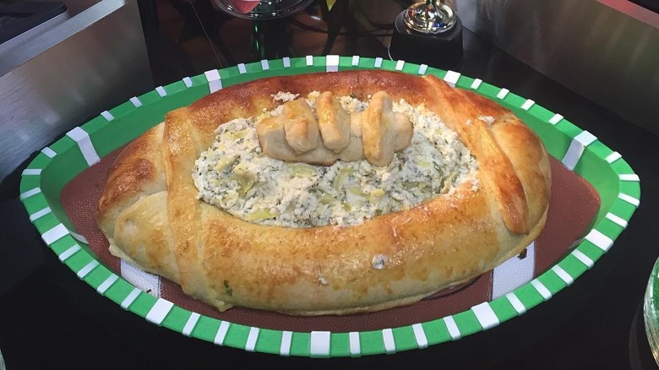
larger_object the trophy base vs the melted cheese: the melted cheese
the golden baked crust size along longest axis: 0.328 meters
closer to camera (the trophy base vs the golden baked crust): the golden baked crust
